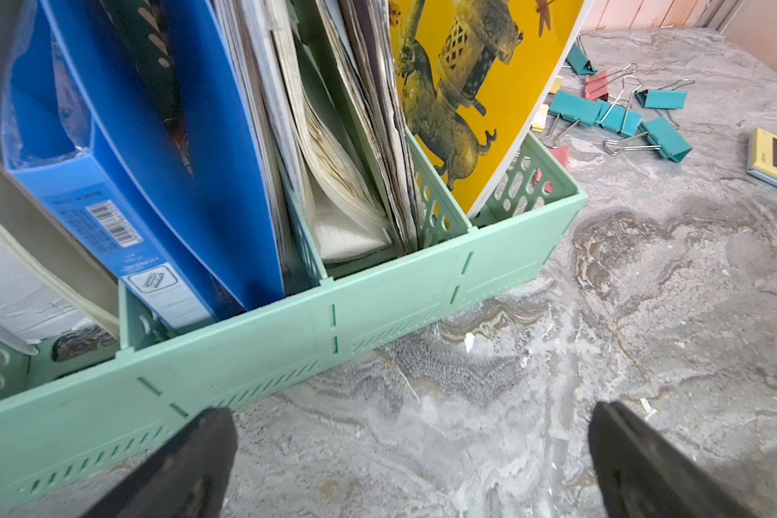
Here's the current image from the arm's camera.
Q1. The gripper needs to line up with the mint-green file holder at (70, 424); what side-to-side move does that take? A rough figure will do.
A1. 0.14 m left

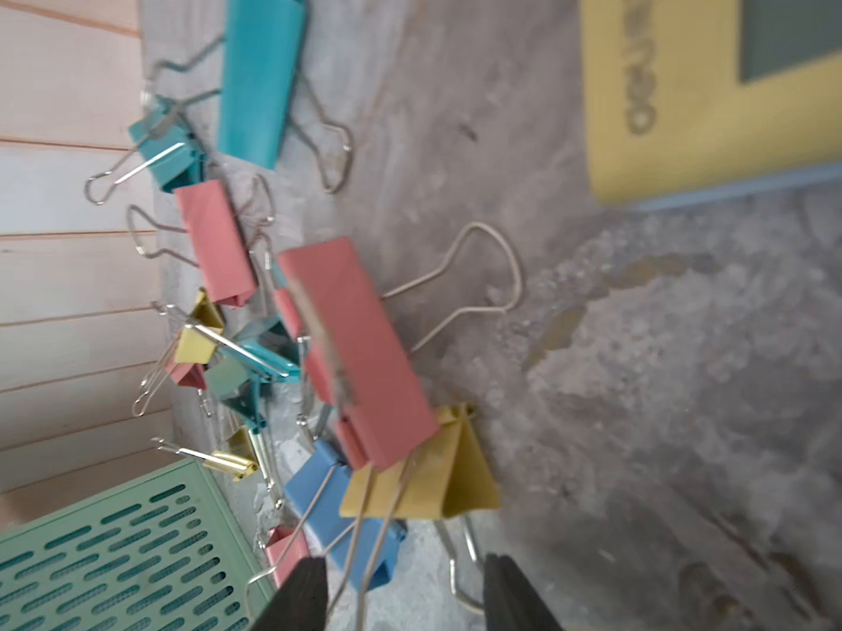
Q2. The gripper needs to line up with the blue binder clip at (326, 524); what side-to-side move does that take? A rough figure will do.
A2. 0.03 m left

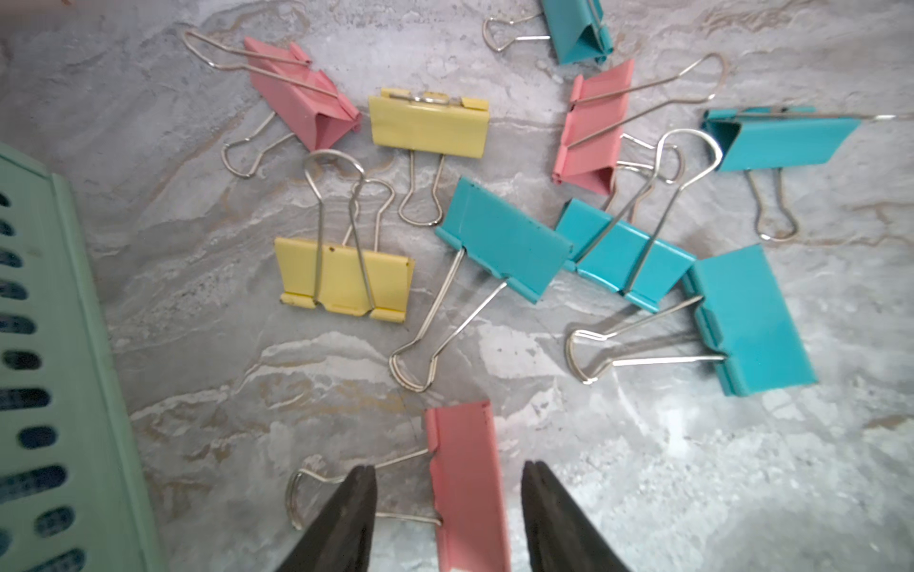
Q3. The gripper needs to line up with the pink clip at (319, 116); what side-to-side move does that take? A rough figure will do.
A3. 0.05 m left

